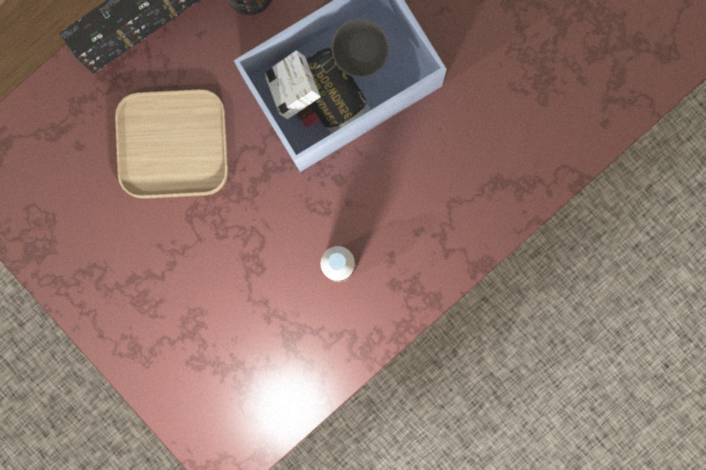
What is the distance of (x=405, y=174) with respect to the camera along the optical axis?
3.377 m

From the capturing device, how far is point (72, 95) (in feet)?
11.131

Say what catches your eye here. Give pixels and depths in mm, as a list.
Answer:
- box (292, 84): 3191 mm
- bottle (337, 264): 3184 mm

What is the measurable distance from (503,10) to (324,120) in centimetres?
40.4

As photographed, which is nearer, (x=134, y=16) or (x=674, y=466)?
(x=134, y=16)

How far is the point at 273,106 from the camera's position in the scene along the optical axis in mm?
3384

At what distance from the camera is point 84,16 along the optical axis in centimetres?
320.8

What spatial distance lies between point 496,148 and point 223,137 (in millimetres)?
494

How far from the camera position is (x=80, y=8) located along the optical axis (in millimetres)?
3926

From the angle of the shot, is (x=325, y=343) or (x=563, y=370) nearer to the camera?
(x=325, y=343)

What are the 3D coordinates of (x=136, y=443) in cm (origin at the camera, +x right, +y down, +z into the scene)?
(-48.1, 46.3, 415.5)

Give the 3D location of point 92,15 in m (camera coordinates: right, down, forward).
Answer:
(-0.447, -0.378, 3.208)

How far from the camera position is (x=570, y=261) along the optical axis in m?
4.163

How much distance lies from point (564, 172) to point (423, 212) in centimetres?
26.3

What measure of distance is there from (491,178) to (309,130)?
0.340 m

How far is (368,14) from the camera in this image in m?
3.390

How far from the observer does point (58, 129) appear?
3.390 m
